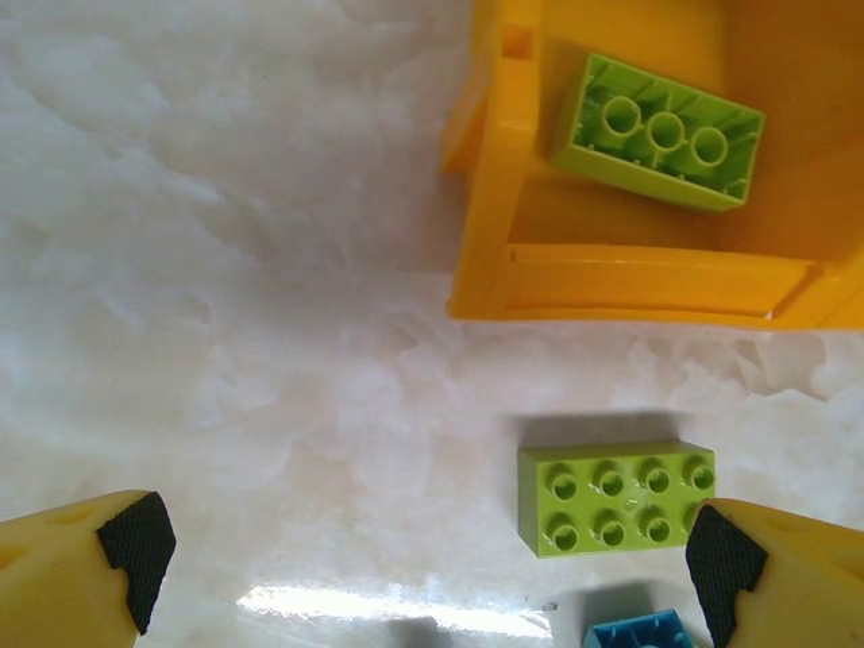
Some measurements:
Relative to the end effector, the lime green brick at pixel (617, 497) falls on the right.
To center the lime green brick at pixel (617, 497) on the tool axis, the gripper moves 6 centimeters to the right and 5 centimeters down.
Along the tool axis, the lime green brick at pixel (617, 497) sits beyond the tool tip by 6 centimeters.
